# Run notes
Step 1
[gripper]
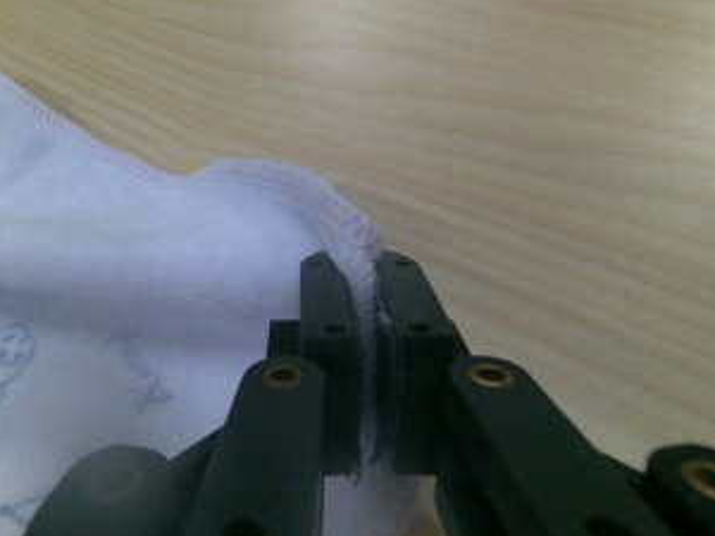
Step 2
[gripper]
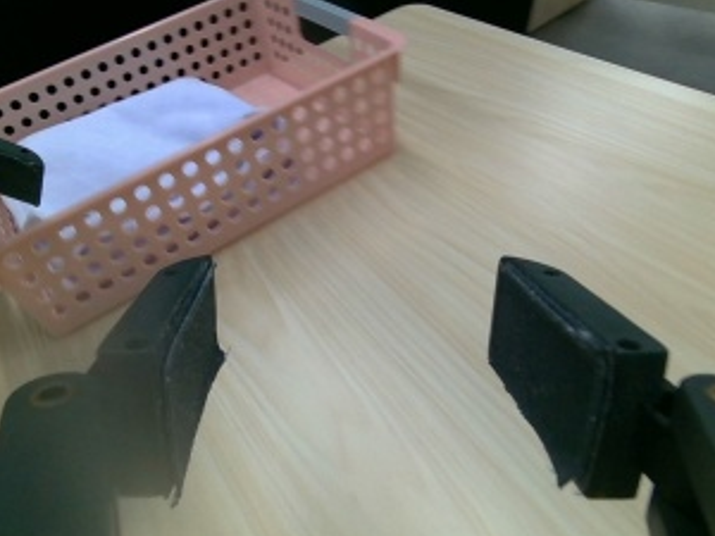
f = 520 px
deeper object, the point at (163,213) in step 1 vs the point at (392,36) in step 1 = point at (392,36) in step 1
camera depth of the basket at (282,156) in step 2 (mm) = 327
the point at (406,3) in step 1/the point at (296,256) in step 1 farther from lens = point at (406,3) in step 1
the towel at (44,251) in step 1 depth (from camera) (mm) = 135
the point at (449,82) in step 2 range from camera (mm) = 453
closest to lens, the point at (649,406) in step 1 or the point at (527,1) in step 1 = point at (649,406) in step 1
